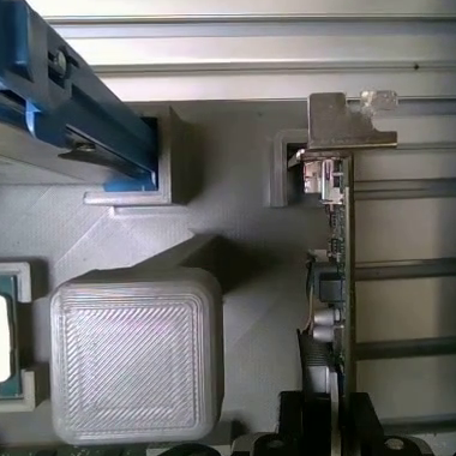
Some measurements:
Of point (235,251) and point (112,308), point (235,251) is lower.
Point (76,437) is 13.8 cm above the table.
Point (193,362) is 14.0 cm above the table.
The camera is 21.9 cm above the table.
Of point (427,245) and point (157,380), point (427,245) is lower.
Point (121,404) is 13.9 cm above the table.
